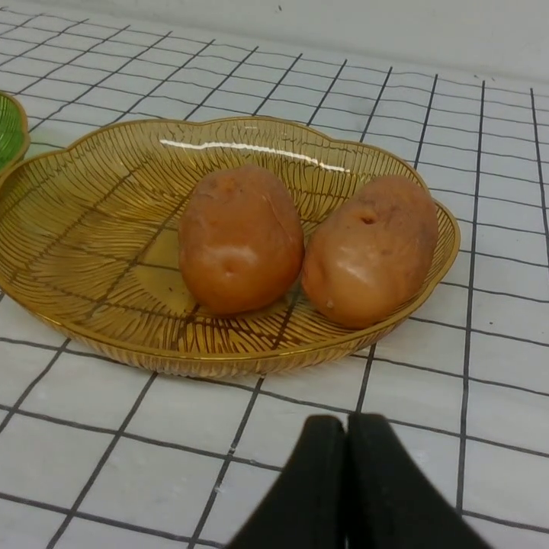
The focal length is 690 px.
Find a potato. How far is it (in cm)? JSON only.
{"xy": [242, 239], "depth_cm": 32.7}
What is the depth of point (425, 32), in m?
0.70
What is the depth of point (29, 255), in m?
0.37
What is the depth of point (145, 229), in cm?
42.3
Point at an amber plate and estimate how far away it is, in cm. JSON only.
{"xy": [86, 203], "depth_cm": 42.4}
